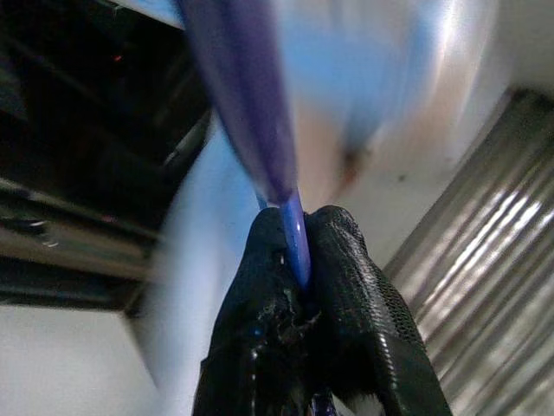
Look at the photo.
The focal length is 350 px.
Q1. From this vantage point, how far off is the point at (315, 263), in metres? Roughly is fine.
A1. around 0.07 metres

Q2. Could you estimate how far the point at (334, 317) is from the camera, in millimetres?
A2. around 59 millimetres

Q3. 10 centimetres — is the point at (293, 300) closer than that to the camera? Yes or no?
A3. yes

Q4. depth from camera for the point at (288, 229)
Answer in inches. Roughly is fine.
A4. around 3 inches

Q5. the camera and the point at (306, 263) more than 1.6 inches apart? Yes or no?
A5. yes

